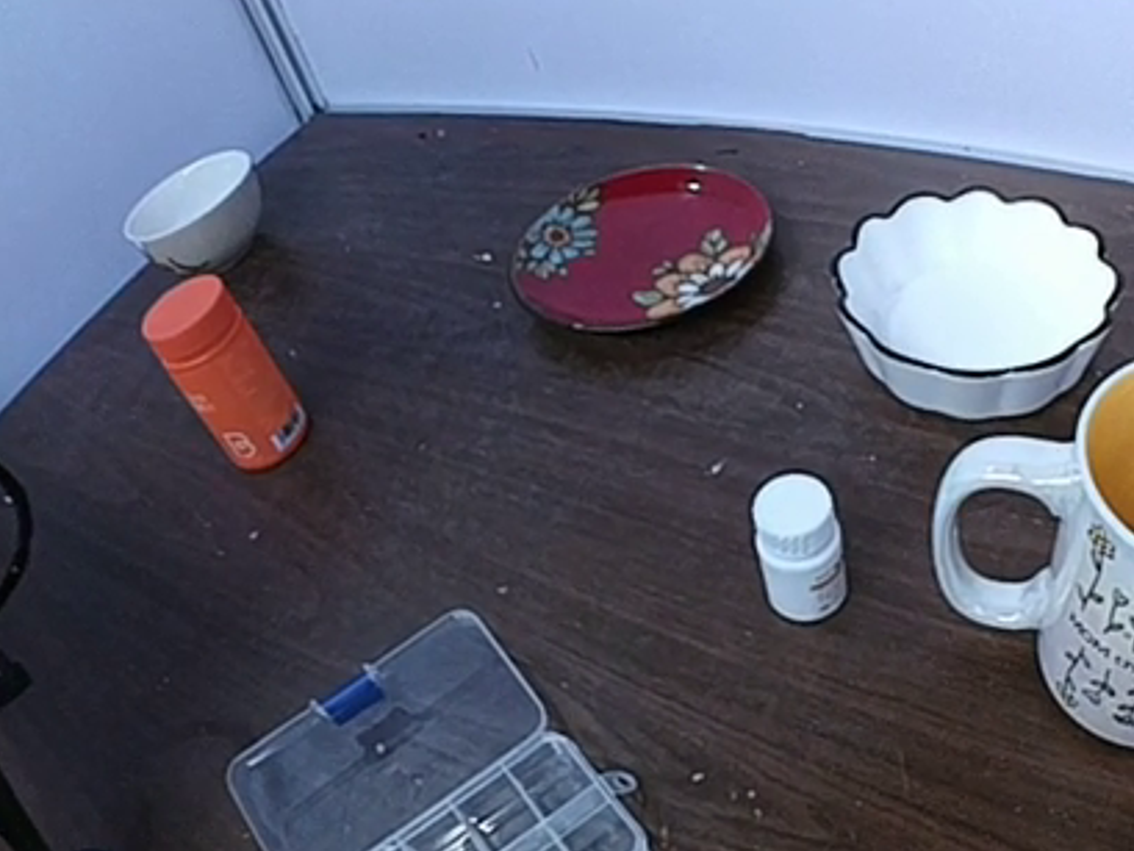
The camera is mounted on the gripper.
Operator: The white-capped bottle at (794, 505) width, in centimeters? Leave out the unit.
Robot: 3.2
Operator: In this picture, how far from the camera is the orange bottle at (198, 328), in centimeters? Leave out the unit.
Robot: 44.5
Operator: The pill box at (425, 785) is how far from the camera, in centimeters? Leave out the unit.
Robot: 35.0
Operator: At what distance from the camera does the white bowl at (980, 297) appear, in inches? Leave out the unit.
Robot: 17.8
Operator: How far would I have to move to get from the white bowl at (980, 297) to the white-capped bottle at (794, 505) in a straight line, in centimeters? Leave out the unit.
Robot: 18.9
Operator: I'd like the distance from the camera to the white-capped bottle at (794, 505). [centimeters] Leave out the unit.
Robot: 34.1
